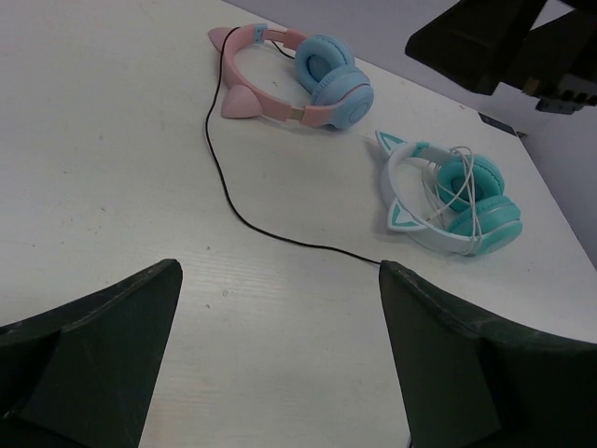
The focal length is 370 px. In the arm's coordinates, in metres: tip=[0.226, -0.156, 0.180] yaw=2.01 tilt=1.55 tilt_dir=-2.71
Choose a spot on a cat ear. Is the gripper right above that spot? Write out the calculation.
Cat ear: pixel (241, 103)
Where the gripper would land: (182, 374)
Gap right in the picture ≈ 0.004 m
Gap up in the picture ≈ 0.307 m
Picture right, in the arm's axes = (cos(yaw), sin(yaw)) = (cos(2.01), sin(2.01)) = (-0.425, 0.905)
Picture up, in the arm's axes = (-sin(yaw), cos(yaw)) = (-0.905, -0.425)
Move = gap right × picture right + gap up × picture up = 0.004 × (-0.425, 0.905) + 0.307 × (-0.905, -0.425) = (-0.280, -0.127) m
New position = tip + move = (0.226, -0.156) + (-0.280, -0.127) = (-0.054, -0.283) m
Distance to move = √((-0.280)² + (-0.127)²) = 0.307 m
Lined up (within 0.02 m)? 0.307 ≥ 0.02, so no
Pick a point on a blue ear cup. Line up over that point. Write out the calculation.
Blue ear cup: pixel (498, 214)
Where the gripper would land: (182, 374)
Gap right in the picture ≈ 0.326 m
Gap up in the picture ≈ 0.212 m
Picture right, in the arm's axes = (cos(yaw), sin(yaw)) = (cos(2.01), sin(2.01)) = (-0.425, 0.905)
Picture up, in the arm's axes = (-sin(yaw), cos(yaw)) = (-0.905, -0.425)
Move = gap right × picture right + gap up × picture up = 0.326 × (-0.425, 0.905) + 0.212 × (-0.905, -0.425) = (-0.330, 0.205) m
New position = tip + move = (0.226, -0.156) + (-0.330, 0.205) = (-0.104, 0.049) m
Distance to move = √((-0.330)² + 0.205²) = 0.388 m
Already lined up (within 0.02 m)? 0.388 ≥ 0.02, so no
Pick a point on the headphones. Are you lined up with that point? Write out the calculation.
Headphones: pixel (340, 91)
Where the gripper would land: (182, 374)
Gap right in the picture ≈ 0.115 m
Gap up in the picture ≈ 0.341 m
Picture right, in the arm's axes = (cos(yaw), sin(yaw)) = (cos(2.01), sin(2.01)) = (-0.425, 0.905)
Picture up, in the arm's axes = (-sin(yaw), cos(yaw)) = (-0.905, -0.425)
Move = gap right × picture right + gap up × picture up = 0.115 × (-0.425, 0.905) + 0.341 × (-0.905, -0.425) = (-0.357, -0.041) m
New position = tip + move = (0.226, -0.156) + (-0.357, -0.041) = (-0.131, -0.197) m
Distance to move = √((-0.357)² + (-0.041)²) = 0.359 m
Lined up (within 0.02 m)? 0.359 ≥ 0.02, so no
